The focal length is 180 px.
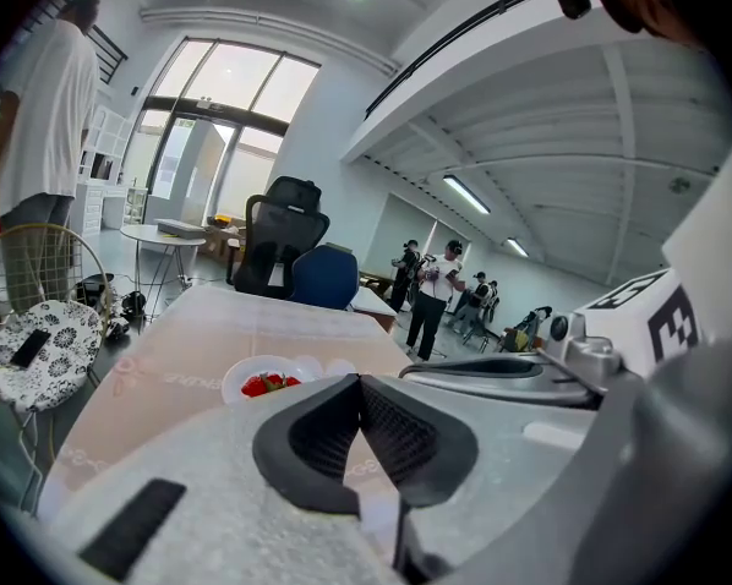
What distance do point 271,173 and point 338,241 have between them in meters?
1.848

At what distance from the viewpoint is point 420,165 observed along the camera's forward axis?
9.314ft

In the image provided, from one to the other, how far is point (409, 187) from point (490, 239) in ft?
10.683

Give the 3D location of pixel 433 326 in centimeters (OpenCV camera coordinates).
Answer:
(92.2, 46.1, 242.4)

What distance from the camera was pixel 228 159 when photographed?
8.255 ft

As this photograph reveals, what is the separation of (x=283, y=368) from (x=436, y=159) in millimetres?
3316

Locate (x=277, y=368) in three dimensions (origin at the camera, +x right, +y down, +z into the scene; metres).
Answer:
(-0.162, 0.142, 0.307)

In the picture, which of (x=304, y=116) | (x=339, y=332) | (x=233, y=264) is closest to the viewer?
(x=339, y=332)

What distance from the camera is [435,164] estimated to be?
257.6 cm

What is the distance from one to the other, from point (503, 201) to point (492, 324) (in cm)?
345.2

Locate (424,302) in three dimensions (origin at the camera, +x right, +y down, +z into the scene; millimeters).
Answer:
(773, 141, 2405)

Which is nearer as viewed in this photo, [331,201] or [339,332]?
[339,332]

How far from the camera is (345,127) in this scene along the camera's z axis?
2830 millimetres

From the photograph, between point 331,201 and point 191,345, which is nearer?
point 191,345

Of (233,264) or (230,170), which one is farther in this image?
(230,170)

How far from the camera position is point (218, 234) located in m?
2.300

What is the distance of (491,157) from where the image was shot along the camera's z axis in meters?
1.808

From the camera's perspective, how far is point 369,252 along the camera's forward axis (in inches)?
161.86

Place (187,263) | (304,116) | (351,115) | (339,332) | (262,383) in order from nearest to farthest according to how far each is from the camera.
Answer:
(262,383) < (339,332) < (187,263) < (304,116) < (351,115)

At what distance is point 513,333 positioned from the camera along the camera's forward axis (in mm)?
3053

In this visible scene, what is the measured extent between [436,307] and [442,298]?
0.529ft

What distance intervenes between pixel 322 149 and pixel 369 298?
306.8 centimetres

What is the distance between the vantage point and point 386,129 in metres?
1.778
